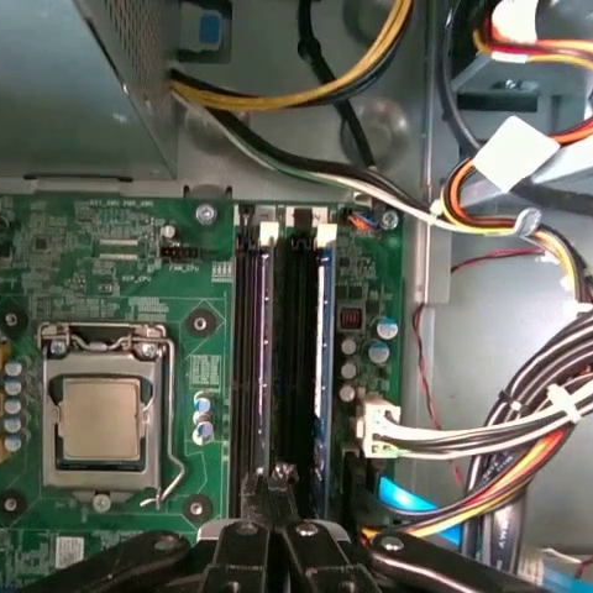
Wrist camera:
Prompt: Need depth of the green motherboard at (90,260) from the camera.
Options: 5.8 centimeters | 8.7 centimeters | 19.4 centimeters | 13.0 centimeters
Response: 19.4 centimeters

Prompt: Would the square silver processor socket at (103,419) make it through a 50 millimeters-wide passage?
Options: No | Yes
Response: Yes

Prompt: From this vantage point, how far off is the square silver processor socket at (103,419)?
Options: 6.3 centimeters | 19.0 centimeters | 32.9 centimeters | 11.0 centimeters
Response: 19.0 centimeters

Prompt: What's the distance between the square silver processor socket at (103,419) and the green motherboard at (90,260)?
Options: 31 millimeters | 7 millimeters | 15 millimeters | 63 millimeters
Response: 63 millimeters

